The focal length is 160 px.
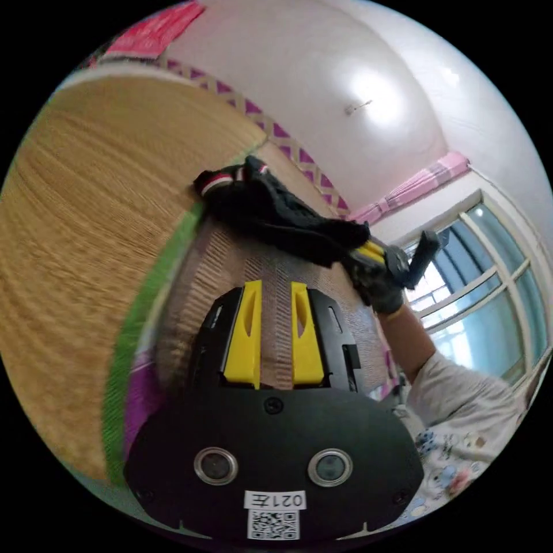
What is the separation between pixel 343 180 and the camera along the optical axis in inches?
74.20

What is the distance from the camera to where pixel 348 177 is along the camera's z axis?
184.1cm

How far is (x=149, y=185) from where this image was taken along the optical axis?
18.9cm

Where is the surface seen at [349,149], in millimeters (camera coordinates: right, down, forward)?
(866, -1638, 1524)

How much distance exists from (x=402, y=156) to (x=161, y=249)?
2.702 m

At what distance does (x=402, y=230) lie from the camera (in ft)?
5.364

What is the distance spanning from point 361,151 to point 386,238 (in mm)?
1161

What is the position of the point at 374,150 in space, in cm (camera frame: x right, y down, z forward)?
(120.8, -165.7, 145.5)

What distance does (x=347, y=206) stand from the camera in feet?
7.145

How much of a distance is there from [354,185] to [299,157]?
2.826ft

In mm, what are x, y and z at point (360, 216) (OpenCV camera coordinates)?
(1085, -871, 1943)

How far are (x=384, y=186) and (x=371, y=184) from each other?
8.20 inches

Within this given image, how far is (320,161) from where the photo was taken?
5.595 ft

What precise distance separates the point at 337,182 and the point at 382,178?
2.202ft

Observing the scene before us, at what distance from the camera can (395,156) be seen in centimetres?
143.3

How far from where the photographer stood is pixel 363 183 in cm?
186.4

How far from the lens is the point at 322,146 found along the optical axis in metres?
1.540
